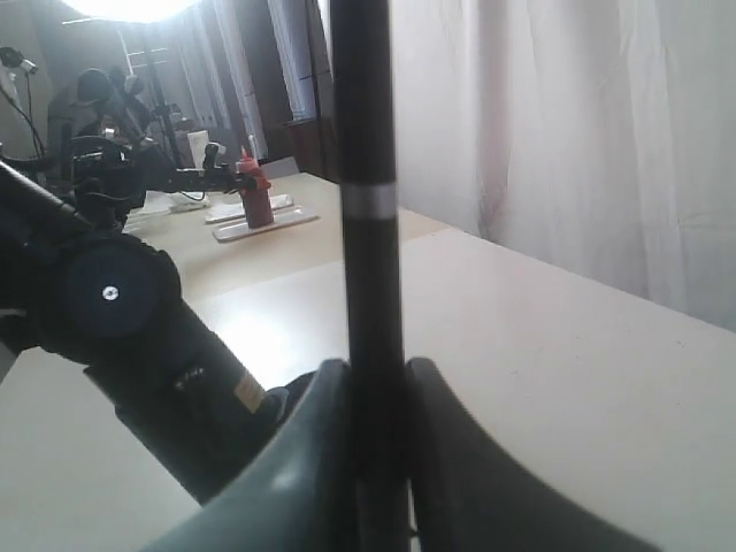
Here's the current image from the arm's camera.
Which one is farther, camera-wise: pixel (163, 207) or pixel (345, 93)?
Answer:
Pixel (163, 207).
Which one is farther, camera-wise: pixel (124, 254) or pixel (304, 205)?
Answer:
Pixel (304, 205).
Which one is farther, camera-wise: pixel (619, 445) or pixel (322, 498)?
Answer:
Pixel (619, 445).
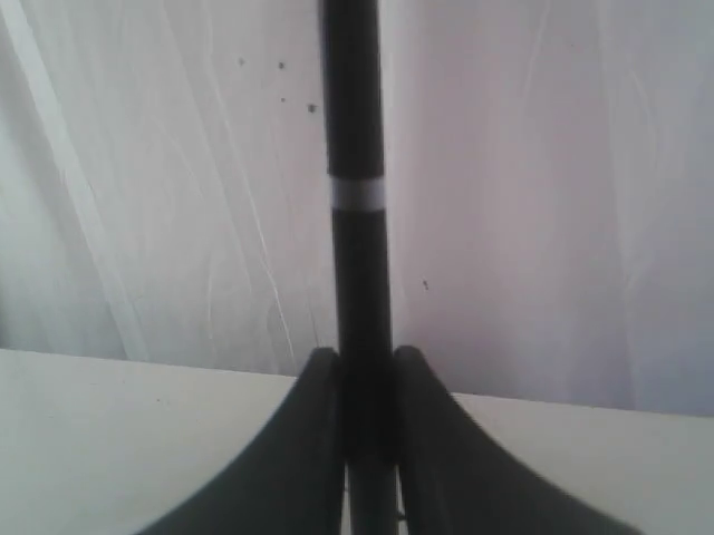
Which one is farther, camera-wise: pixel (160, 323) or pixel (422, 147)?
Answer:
Pixel (160, 323).
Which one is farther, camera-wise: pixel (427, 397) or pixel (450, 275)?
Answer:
Pixel (450, 275).
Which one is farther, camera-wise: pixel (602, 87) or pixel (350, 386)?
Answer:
Pixel (602, 87).
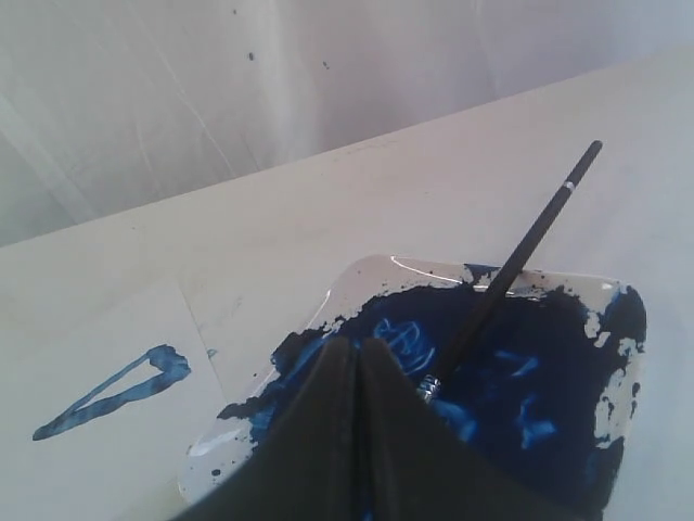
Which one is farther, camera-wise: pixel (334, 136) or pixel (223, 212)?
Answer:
Pixel (334, 136).
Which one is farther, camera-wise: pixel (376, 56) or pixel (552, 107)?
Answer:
Pixel (376, 56).
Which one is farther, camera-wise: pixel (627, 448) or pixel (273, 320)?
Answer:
Pixel (273, 320).
